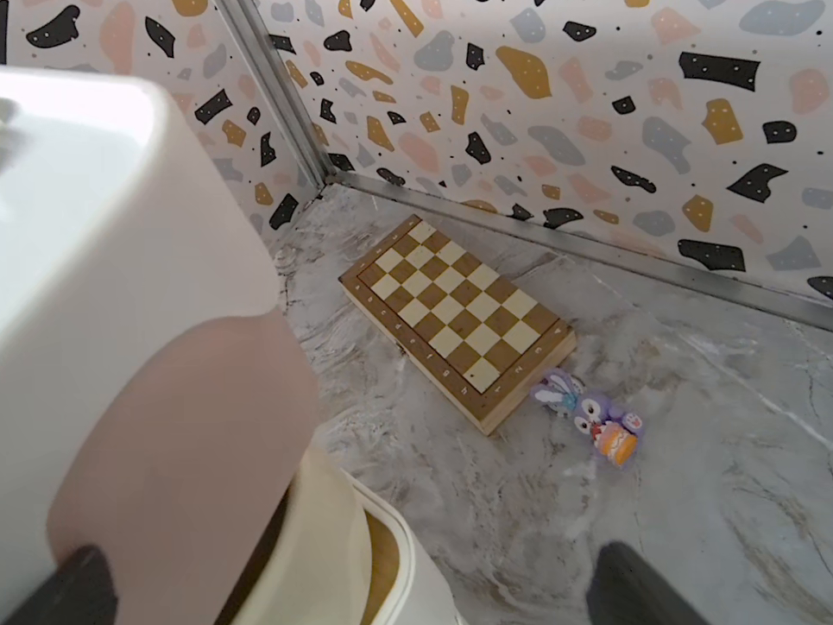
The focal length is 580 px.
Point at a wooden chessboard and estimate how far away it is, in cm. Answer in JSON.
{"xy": [477, 332], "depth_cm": 56.2}
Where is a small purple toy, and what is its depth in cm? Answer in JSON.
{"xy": [615, 426], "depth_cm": 45.5}
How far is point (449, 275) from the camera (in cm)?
61.7
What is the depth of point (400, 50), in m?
0.623
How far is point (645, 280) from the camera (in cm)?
56.7
